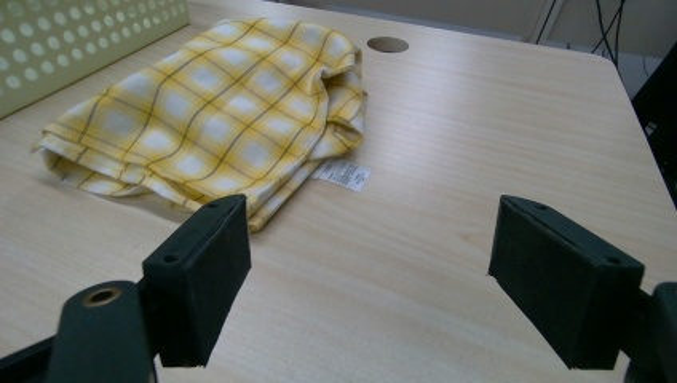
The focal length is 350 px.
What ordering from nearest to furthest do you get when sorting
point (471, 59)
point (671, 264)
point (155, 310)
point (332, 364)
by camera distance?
point (155, 310), point (332, 364), point (671, 264), point (471, 59)

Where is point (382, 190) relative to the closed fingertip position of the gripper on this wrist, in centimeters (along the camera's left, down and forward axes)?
(-2.1, -0.7, 12.3)

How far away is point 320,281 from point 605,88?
36.4 cm

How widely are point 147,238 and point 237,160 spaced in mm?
70

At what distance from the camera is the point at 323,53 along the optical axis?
0.267 m

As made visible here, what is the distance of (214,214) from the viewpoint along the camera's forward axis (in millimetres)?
84

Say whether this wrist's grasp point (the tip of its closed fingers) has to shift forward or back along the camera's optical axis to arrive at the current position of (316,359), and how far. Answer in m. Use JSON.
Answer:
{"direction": "forward", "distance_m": 0.044}

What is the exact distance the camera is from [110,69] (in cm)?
34.7

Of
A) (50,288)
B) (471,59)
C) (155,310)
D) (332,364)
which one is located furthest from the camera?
(471,59)

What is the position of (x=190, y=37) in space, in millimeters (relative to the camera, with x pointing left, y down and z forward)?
(175, -183, 410)

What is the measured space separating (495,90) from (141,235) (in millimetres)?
329

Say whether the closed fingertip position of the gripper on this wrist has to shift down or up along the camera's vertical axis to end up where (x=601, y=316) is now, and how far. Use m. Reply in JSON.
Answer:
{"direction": "down", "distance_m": 0.018}

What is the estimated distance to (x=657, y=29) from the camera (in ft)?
4.284

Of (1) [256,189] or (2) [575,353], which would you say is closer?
(2) [575,353]

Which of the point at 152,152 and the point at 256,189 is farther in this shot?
the point at 152,152

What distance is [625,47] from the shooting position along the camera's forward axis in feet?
4.479

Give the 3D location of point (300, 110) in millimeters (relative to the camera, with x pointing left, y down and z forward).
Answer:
(27, -59, 255)

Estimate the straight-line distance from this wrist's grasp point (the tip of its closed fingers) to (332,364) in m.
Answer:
0.084

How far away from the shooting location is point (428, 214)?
221mm

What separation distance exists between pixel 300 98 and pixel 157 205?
12.5 cm

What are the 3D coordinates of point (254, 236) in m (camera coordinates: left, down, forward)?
(0.049, 0.027, 0.204)

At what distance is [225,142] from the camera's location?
224 mm

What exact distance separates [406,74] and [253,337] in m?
0.295

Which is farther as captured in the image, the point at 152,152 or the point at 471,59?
the point at 471,59

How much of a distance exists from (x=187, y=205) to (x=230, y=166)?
1.43 inches

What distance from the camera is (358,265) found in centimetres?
19.2

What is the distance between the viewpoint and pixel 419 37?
43.3cm
